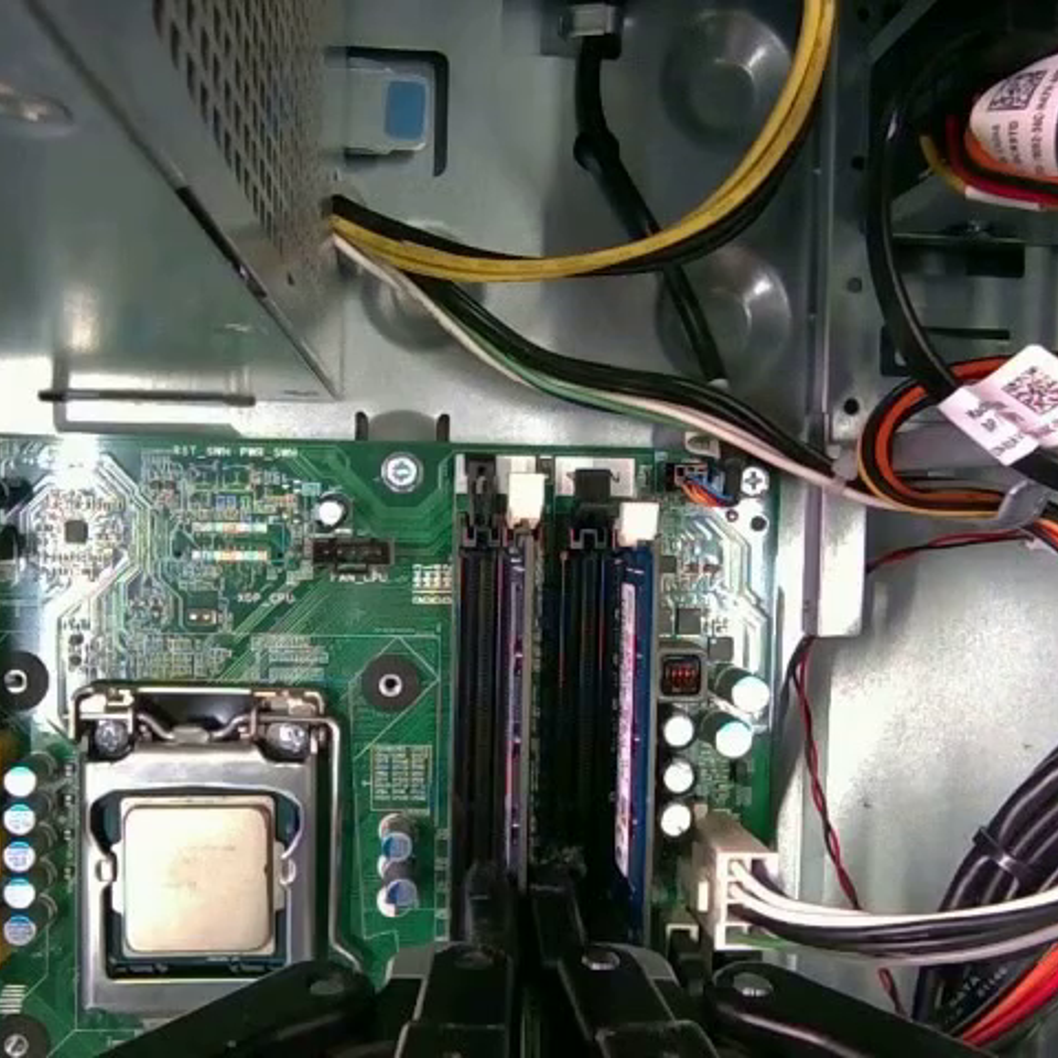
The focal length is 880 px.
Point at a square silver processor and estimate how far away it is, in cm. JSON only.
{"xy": [192, 854], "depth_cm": 17.3}
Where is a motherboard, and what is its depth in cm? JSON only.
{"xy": [148, 721], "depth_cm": 17.3}
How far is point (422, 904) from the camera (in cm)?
18.1
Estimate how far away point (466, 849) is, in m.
0.176
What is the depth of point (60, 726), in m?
0.176
